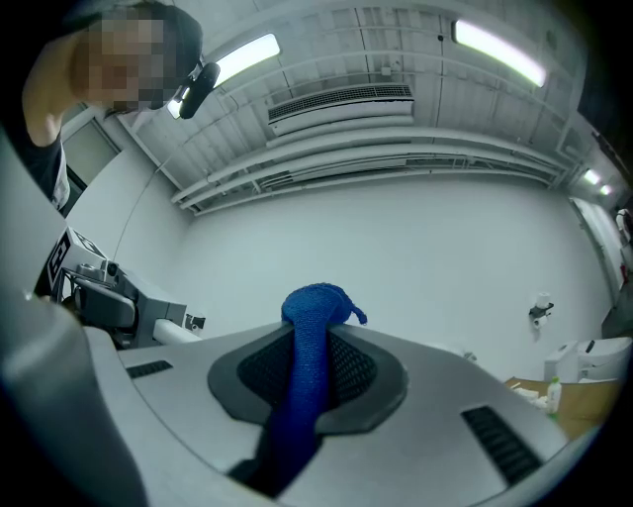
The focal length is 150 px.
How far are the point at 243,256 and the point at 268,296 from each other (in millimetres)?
519

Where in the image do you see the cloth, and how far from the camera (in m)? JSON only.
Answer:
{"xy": [312, 361], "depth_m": 0.082}

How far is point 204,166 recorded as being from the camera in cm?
168.0

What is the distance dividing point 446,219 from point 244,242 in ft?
6.272

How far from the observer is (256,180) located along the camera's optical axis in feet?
5.296

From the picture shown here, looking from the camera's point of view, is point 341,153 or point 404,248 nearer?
point 404,248

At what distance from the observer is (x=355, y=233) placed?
1181 millimetres

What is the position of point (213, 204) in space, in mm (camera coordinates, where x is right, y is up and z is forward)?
(-1629, 718, 2107)

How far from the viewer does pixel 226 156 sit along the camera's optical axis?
5.250ft

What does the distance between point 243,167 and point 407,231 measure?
168.8 cm

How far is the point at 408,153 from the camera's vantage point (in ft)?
3.969

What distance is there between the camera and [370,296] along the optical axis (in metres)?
0.905

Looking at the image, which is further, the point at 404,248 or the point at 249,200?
the point at 249,200

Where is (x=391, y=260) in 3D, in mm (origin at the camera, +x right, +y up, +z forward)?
(550, -86, 987)

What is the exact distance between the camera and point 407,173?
1.250 meters

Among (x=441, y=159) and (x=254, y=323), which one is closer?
(x=254, y=323)

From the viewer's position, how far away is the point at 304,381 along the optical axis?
7.5 centimetres

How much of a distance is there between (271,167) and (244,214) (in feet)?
2.186
